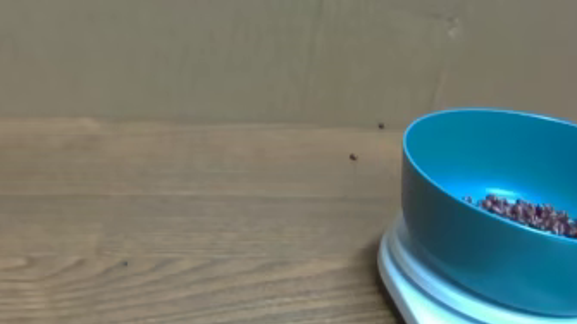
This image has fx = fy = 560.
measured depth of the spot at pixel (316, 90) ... 629 mm
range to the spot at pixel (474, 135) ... 425 mm
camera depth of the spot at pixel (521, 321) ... 324 mm
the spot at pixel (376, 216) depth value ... 479 mm
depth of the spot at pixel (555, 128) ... 420 mm
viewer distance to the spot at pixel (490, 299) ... 329 mm
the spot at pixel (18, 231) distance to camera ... 390 mm
